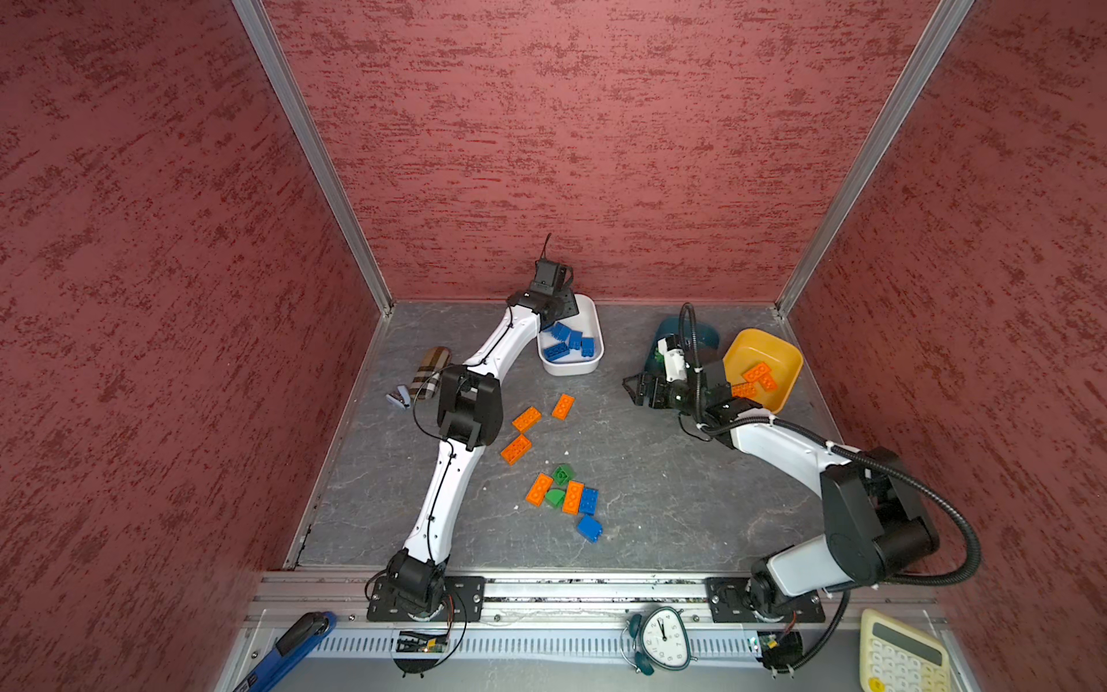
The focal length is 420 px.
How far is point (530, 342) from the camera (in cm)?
78.9
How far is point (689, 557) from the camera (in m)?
0.81
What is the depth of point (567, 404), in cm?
101.8
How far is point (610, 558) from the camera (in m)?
0.81
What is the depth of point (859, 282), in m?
0.97
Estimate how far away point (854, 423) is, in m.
0.97
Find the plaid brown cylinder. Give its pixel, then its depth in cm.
(439, 358), 106.9 cm
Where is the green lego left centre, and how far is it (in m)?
(563, 474), 0.887 m
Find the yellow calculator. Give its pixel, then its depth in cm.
(896, 656), 68.8 cm
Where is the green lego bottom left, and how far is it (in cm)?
(554, 497), 85.5 cm
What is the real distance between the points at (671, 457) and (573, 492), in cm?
23.9
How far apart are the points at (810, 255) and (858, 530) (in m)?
0.85
